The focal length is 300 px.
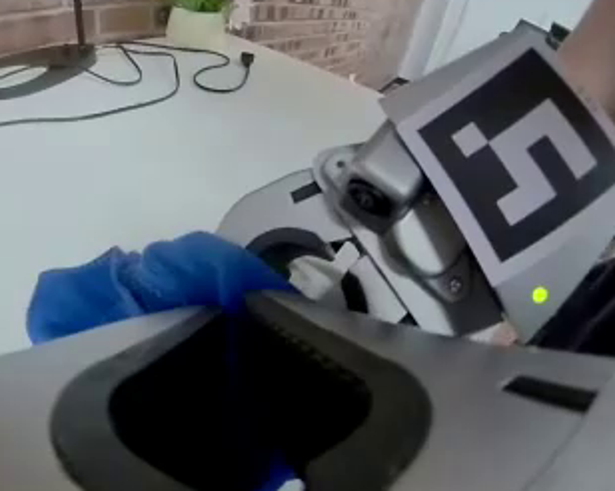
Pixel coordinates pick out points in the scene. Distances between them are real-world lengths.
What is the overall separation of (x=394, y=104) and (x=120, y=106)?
322 mm

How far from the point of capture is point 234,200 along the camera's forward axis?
24.9 centimetres

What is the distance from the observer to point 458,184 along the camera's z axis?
99mm

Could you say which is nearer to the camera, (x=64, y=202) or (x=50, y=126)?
(x=64, y=202)

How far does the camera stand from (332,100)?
459 mm

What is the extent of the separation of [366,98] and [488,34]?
3.114m

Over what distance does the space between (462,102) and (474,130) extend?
0.035ft

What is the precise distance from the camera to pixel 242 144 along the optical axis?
12.00 inches

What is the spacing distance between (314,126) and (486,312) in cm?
32.2

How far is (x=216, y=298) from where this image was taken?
117 millimetres

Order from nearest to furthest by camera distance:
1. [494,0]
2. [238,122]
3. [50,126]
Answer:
1. [50,126]
2. [238,122]
3. [494,0]

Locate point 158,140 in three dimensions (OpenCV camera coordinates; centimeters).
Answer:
(-14.8, -10.1, 26.4)

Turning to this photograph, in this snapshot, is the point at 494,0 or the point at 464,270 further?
the point at 494,0

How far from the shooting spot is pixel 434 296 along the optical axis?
0.123 meters

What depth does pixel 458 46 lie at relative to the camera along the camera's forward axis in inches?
102.99

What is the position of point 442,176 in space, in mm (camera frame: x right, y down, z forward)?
(46, -21, 100)

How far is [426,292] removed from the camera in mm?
124

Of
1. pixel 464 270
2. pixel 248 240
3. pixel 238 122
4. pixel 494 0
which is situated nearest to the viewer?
pixel 464 270

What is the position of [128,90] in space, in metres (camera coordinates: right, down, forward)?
(-0.228, -0.193, 0.306)

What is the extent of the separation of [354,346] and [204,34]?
1.960 feet

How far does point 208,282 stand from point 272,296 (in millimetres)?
27

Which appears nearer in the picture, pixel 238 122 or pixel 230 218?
pixel 230 218

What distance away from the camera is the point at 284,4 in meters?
0.765
